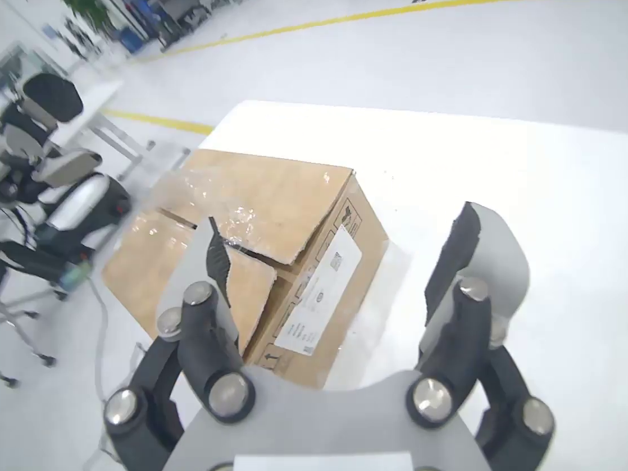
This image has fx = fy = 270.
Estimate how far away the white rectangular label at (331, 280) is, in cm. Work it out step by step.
Real size ≈ 13.2 cm
Edge pixels: (292, 350), (354, 241)
Size in the image = √((354 − 292)² + (350 − 241)²) = 125 px
Depth = focal length × real size / size in the image = 270 × 13.2 / 125 = 28.5 cm
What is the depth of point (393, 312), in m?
0.346
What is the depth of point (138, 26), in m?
5.352
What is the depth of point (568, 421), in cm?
22.7
